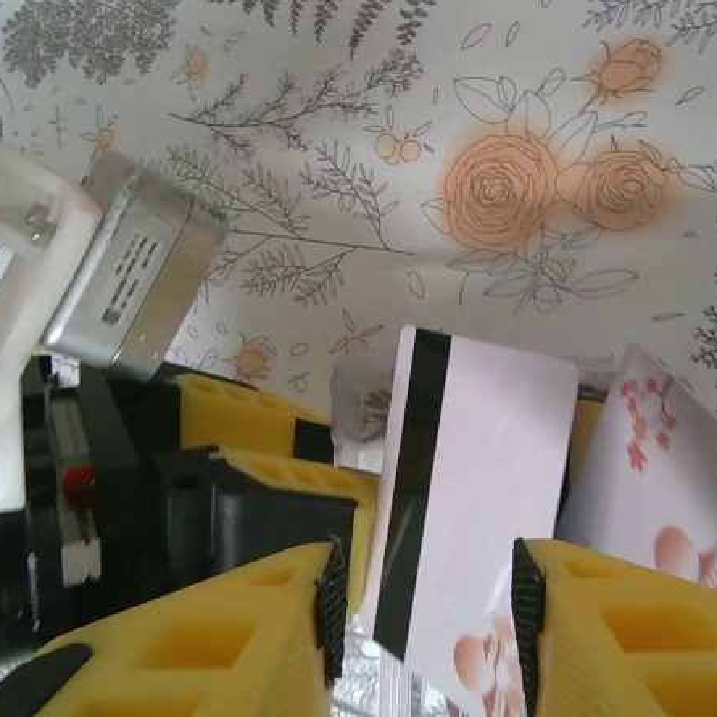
How far ahead, along the approach direction, is the white magstripe card at (472,492) from the gripper fingers?
Answer:
2 inches
Is the white magstripe card at (472,492) to your left, gripper-wise? Yes or no?
Answer:
No
